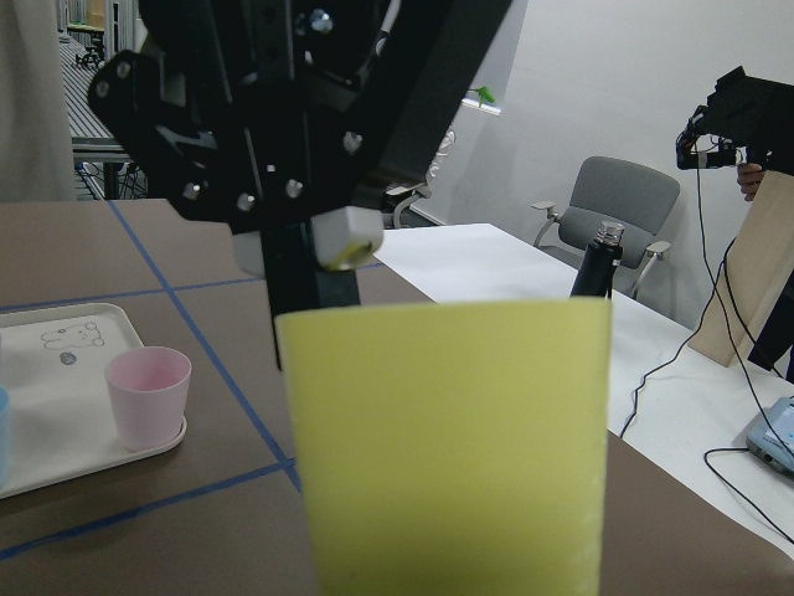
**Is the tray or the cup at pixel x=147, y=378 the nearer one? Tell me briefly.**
Should be the cup.

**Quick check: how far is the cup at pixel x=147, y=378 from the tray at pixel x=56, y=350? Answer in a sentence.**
My estimate is 7.2 inches.

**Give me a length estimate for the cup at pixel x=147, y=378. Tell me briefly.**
3.9 inches end to end.

